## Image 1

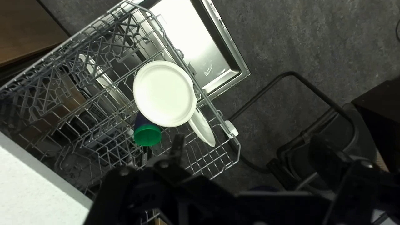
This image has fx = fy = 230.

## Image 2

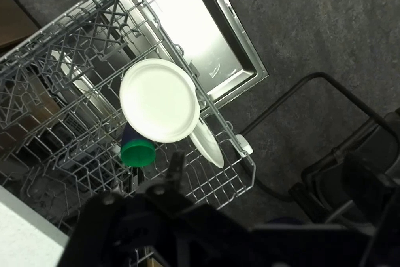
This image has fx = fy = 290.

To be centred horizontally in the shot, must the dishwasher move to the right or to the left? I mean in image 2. right
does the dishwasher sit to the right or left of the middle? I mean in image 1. left
